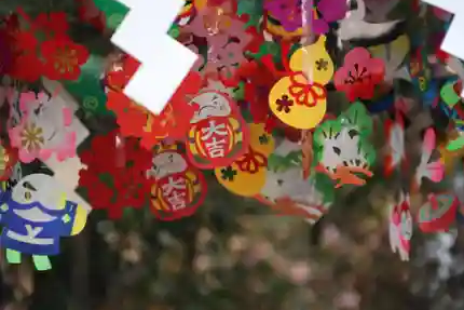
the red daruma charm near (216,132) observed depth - 85 centimetres
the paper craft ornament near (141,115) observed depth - 84 centimetres
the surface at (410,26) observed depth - 85 centimetres
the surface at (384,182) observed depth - 86 centimetres
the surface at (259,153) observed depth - 85 centimetres
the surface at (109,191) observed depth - 85 centimetres
